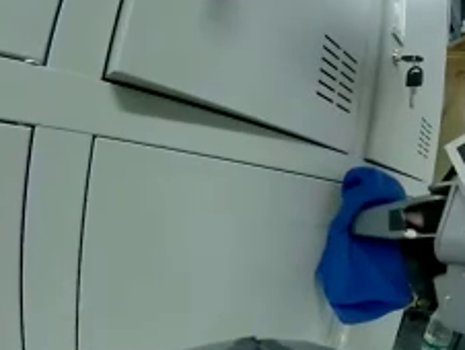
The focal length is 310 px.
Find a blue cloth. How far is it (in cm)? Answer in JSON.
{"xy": [365, 278], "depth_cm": 28.2}
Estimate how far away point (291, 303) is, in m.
0.292
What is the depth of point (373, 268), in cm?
28.2
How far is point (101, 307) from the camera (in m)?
0.167
